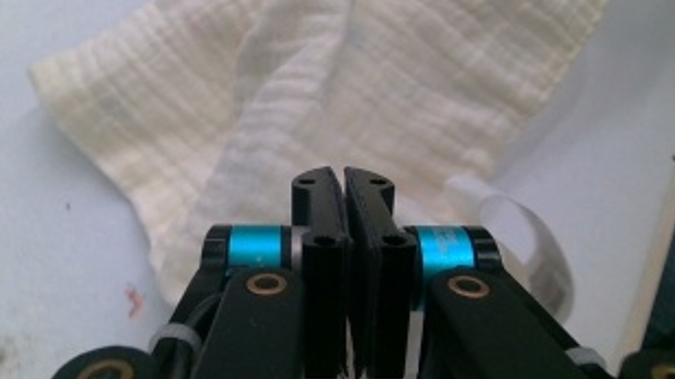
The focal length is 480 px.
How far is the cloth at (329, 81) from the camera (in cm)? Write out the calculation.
Physical span ≈ 22.5 cm
Opposite edges: (83, 152), (606, 3)
Span in pixels = sqrt((606 - 83)^2 + (152 - 3)^2) = 544 px
Depth = focal length * physical span / span in pixels = 480 * 22.5 / 544 = 19.9 cm
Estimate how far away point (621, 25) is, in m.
0.24
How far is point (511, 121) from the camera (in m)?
0.19
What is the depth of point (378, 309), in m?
0.08
